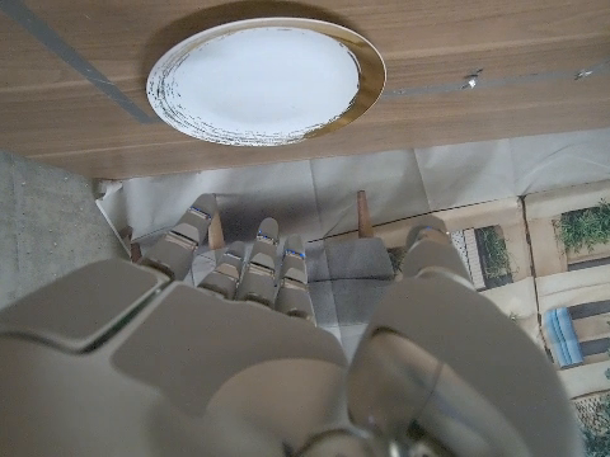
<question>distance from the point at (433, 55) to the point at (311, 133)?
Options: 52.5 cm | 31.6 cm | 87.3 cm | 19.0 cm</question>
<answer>19.0 cm</answer>
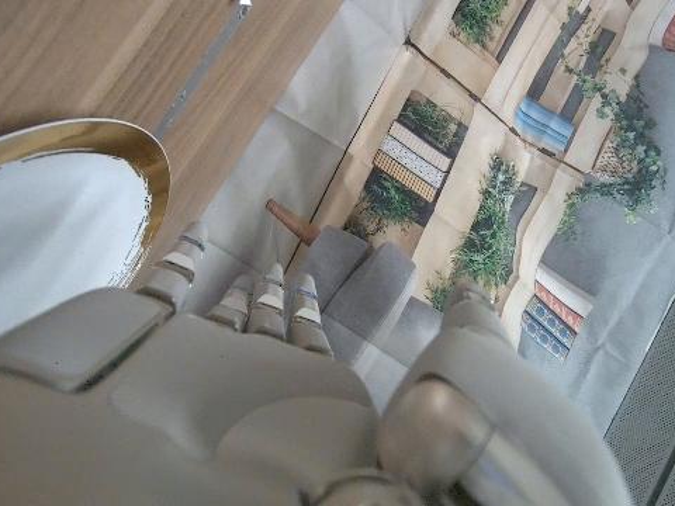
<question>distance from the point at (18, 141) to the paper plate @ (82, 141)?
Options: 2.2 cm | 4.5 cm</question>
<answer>4.5 cm</answer>
